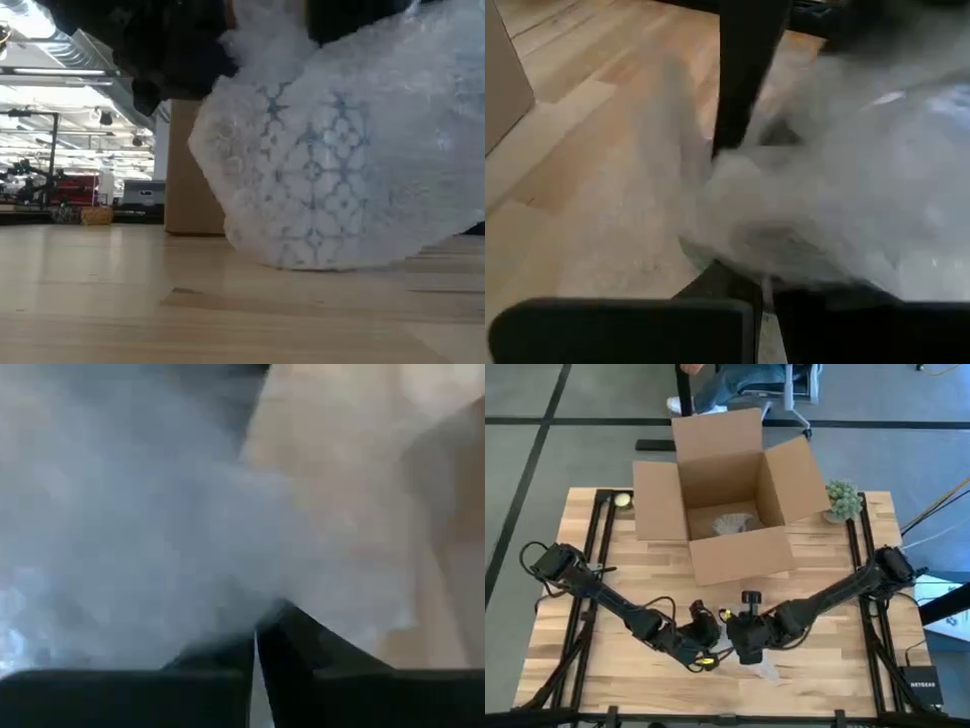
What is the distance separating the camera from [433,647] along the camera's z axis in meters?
0.24

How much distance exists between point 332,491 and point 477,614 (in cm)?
14.4

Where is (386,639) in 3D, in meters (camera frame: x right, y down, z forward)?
(0.102, 0.066, 0.236)

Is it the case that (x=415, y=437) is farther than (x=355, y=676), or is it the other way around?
(x=415, y=437)

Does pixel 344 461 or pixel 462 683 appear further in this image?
pixel 344 461

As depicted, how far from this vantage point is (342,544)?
0.25m

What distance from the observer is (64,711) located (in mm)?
34

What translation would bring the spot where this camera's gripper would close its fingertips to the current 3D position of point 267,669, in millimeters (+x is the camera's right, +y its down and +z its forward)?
(1, 14, -22)

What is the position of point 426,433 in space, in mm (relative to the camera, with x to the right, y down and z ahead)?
(154, -94, 280)

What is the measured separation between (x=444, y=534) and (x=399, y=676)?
0.27 m

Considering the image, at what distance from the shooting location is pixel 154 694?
1.32 inches

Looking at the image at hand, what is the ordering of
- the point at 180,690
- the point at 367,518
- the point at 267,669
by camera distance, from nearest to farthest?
1. the point at 180,690
2. the point at 267,669
3. the point at 367,518

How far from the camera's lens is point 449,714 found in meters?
0.04

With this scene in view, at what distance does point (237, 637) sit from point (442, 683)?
0.04m

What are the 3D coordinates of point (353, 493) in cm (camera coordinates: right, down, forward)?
(8.7, -4.1, 25.9)

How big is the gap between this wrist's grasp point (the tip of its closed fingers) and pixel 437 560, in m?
0.22

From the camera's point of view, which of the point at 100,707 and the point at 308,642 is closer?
the point at 100,707

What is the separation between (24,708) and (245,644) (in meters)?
0.04

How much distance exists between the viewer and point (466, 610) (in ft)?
0.85

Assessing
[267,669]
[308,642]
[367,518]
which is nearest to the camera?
[308,642]

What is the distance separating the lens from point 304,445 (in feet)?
0.85

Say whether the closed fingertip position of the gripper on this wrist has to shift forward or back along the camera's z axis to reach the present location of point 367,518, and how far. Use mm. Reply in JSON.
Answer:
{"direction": "forward", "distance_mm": 147}

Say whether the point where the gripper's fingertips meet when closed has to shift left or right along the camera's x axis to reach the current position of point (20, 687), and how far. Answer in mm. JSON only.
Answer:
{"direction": "left", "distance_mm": 29}

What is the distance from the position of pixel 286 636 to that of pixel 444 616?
235 millimetres

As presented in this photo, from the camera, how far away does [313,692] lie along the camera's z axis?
57 mm

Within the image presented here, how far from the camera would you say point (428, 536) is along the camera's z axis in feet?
0.88
